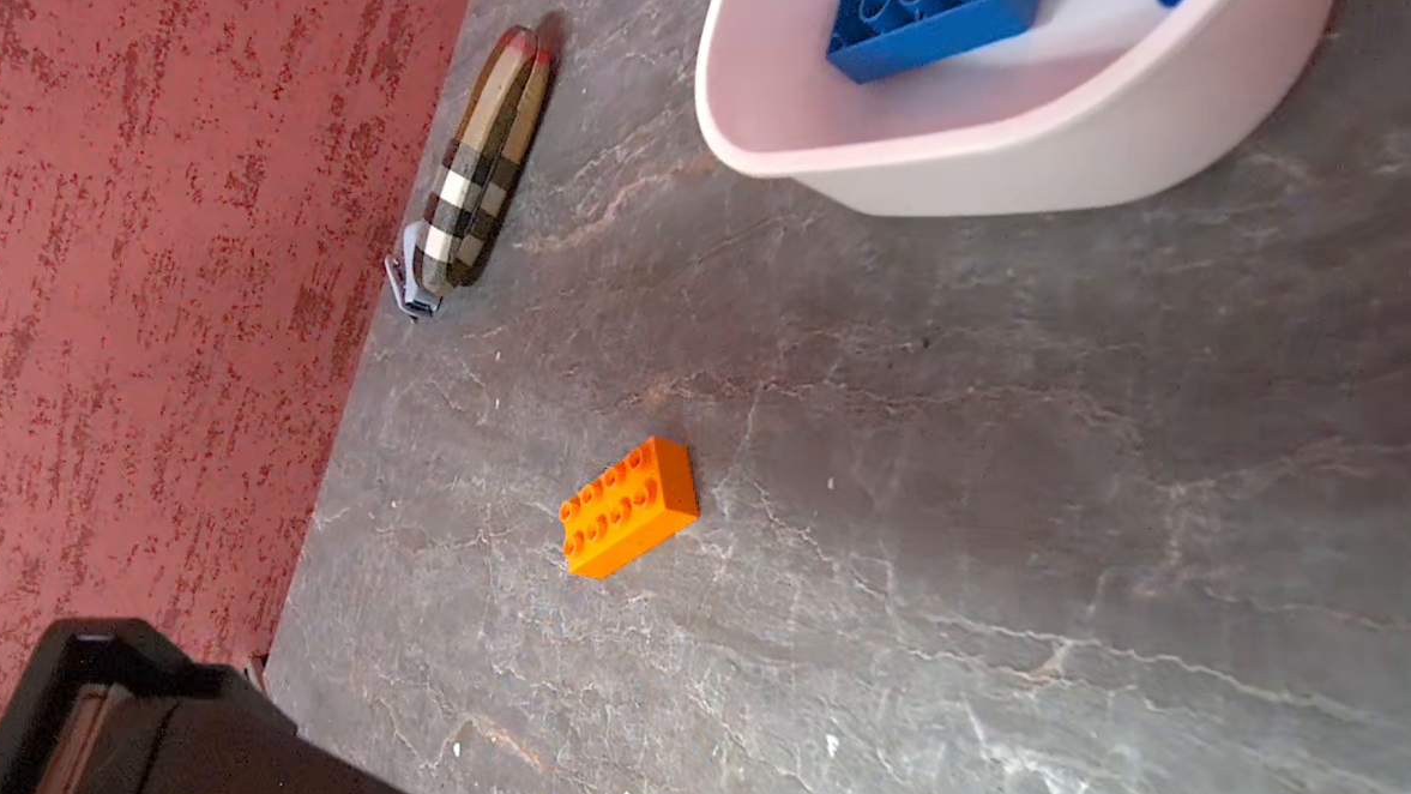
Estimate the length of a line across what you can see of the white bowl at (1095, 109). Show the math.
Real size ≈ 16.2 cm
Opposite edges: (711, 1), (1331, 1)
Apparent size = 1331 - 711 = 620 px
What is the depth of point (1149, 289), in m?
0.209
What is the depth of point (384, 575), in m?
0.555
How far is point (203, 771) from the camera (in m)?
0.115
